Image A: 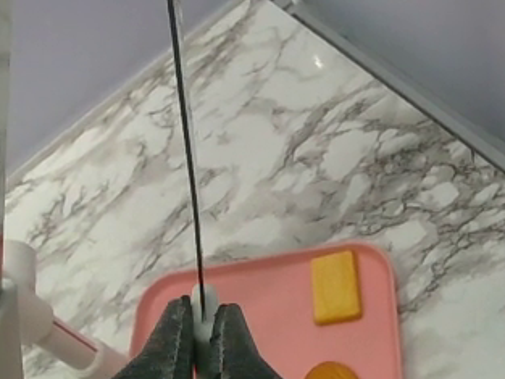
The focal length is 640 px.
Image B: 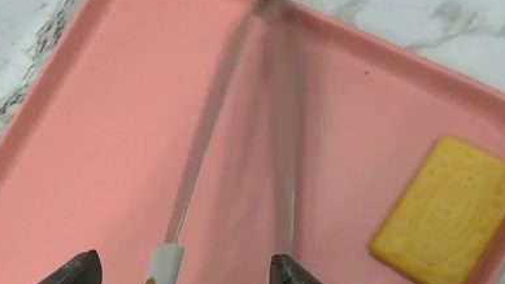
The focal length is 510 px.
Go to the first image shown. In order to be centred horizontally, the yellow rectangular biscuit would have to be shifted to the left.
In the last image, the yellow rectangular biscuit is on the right.
